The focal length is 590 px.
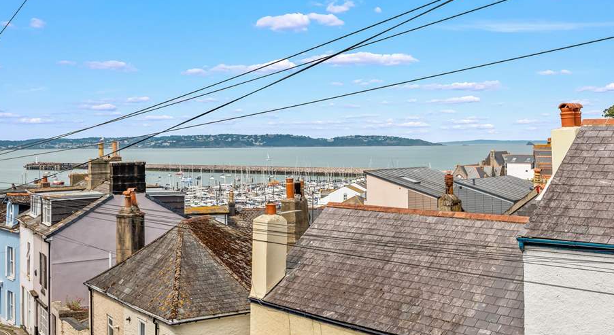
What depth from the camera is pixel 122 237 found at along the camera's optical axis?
2450cm

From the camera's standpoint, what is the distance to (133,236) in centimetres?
2431

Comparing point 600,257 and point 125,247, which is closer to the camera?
point 600,257

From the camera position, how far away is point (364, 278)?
15.8m

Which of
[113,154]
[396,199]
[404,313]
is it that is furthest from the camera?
[396,199]

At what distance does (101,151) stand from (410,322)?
2495 cm

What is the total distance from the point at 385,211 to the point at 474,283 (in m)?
4.34

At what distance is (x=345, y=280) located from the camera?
52.8 ft

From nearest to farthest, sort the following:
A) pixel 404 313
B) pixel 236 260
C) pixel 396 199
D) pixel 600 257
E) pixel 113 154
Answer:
pixel 600 257 → pixel 404 313 → pixel 236 260 → pixel 113 154 → pixel 396 199

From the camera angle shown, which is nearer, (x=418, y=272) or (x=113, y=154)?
(x=418, y=272)

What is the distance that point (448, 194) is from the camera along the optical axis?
72.7 feet

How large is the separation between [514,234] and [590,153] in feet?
9.46

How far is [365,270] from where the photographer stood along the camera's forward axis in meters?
16.0

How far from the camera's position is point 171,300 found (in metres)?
18.0

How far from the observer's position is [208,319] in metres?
17.8

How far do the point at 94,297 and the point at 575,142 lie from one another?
17852 mm

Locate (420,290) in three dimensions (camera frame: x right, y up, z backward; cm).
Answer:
(279, -302, -1453)

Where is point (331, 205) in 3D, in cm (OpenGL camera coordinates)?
(81, -124, -1939)

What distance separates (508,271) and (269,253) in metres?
6.78

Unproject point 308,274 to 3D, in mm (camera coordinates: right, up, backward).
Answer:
(45, -3067, -17120)

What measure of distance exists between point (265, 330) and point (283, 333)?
0.78 m

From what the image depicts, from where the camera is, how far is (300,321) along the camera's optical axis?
15.9 m

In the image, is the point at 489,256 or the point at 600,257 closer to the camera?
the point at 600,257
